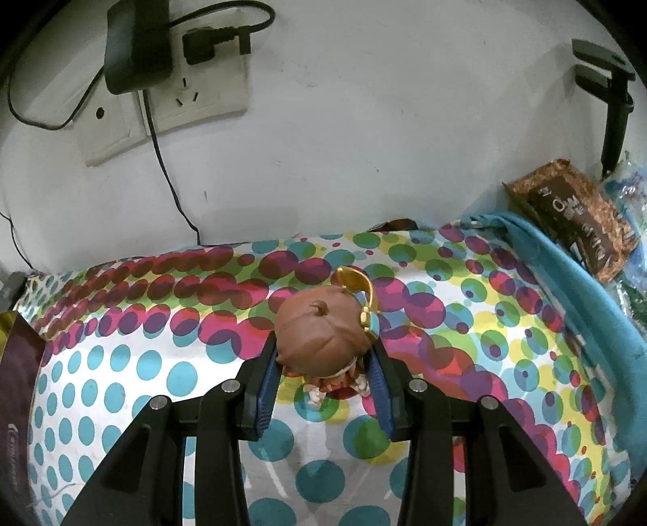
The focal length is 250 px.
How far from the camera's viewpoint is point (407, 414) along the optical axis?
0.063 meters

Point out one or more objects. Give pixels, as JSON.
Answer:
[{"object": "cloth", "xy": [121, 364]}, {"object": "brown packet", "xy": [574, 218]}, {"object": "white wall", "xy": [364, 142]}, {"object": "small figurine", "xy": [323, 335]}]

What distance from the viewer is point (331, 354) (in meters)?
0.092

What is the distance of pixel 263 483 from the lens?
10.3cm
